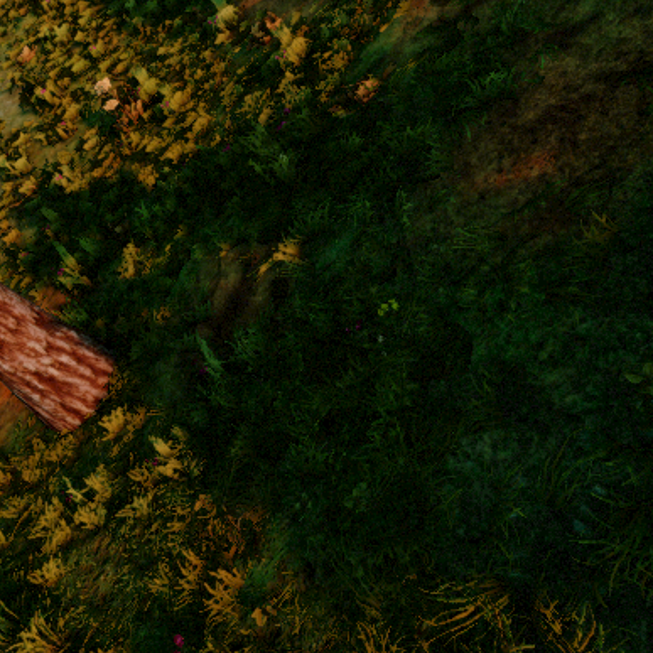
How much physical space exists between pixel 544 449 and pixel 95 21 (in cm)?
1042

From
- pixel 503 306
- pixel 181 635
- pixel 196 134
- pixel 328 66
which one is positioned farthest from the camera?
pixel 196 134

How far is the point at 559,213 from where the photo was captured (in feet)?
8.30

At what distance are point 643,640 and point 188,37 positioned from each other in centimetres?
866

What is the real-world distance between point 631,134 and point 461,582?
1.95 metres

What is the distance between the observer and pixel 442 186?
10.3 feet

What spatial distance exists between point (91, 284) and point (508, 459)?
5003mm

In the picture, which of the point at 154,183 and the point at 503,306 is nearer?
the point at 503,306

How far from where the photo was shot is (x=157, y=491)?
142 inches

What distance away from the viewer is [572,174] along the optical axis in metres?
2.56

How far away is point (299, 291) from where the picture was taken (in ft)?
12.1

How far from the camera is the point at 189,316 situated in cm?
440

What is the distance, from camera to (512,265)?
2.60 meters

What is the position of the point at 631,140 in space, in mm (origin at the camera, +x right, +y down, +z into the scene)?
(1268, -799, 2414)

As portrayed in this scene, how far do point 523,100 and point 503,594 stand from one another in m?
2.35

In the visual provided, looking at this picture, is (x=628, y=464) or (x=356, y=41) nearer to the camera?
(x=628, y=464)

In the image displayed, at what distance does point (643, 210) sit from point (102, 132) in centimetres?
736

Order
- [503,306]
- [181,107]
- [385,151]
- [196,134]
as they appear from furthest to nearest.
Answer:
[181,107] > [196,134] > [385,151] > [503,306]

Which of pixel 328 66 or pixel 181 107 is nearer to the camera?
pixel 328 66

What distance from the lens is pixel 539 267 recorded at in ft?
8.21

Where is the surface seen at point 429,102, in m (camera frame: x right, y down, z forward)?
(0.66, -1.49, 3.55)

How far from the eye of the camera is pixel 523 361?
239cm

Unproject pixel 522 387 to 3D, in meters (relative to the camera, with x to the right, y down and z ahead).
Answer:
(0.77, 0.23, 2.35)
